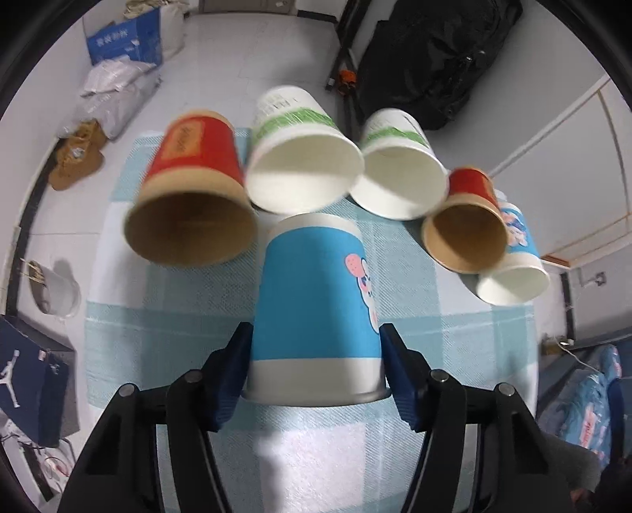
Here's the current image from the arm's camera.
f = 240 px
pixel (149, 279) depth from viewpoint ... 130 mm
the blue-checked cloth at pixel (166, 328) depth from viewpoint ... 125 mm
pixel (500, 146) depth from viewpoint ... 278 mm
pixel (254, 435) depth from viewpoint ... 120 mm
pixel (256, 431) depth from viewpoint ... 121 mm
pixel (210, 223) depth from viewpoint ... 144 mm
